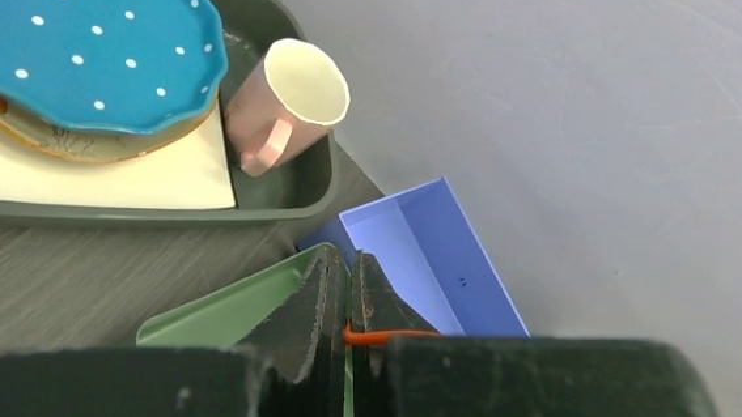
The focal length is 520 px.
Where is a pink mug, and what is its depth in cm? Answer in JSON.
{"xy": [282, 114], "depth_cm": 39.3}
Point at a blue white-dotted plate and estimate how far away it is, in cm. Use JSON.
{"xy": [66, 11], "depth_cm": 36.3}
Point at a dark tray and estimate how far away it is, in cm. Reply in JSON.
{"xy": [296, 190], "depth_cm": 49.1}
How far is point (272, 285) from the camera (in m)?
0.448
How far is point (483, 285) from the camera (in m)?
0.546
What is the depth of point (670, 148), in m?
0.487
